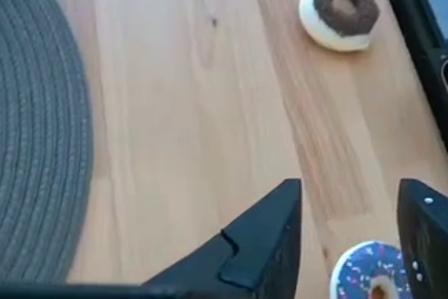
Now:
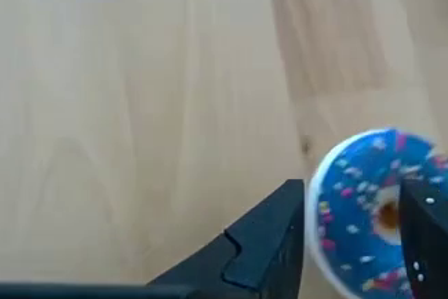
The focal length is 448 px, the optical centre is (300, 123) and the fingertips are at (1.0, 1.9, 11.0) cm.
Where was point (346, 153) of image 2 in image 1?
[351, 258]
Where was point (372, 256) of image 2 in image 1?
out of view
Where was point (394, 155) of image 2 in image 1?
[378, 258]
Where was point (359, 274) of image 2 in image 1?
out of view
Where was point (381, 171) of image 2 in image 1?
[371, 268]
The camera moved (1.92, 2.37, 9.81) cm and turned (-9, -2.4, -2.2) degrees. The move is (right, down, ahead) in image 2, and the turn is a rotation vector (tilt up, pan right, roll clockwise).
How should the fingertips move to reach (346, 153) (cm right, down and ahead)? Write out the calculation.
In image 1: (351, 258)
Lens distortion: small
Without the rotation = (351, 258) rotated by (9, 2.4, 2.2) degrees = (364, 187)
Shift in y = 187 - 153 = 34 px
Pixels from centre = 187 - 123 = 64 px
Depth = (focal length * move down - pixels from centre * move ahead) / shift = (448 * 2.37 - 64 * 9.81) / 34 = (1061.76 - 627.84) / 34 = 433.92 / 34 = 12.8 cm
Right of the camera = (x - centre x) * depth / focal length = (346 - 300) * 12.8 / 448 = 1.3 cm
Down from the camera = (y - centre y) * depth / focal length = (153 - 123) * 12.8 / 448 = 0.9 cm
Offset = (right, down, depth) - fingertips = (1.3, 0.9, 12.8) - (1.0, 1.9, 11.0) = (0.3, -1.0, 1.8) cm
Is that point where the fingertips would close? no
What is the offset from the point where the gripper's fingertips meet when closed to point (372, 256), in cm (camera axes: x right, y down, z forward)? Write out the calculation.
In image 1: out of view, so can't triangulate
Estimated depth: about 11.7 cm
Right of the camera = (x - centre x) * depth / focal length = (372 - 300) * 11.7 / 448 = 1.9 cm
Down from the camera = (y - centre y) * depth / focal length = (256 - 123) * 11.7 / 448 = 3.5 cm
Offset = (right, down, depth) - fingertips = (1.9, 3.5, 11.7) - (1.0, 1.9, 11.0) = (0.9, 1.6, 0.7) cm
Is that point where the fingertips would close? maybe
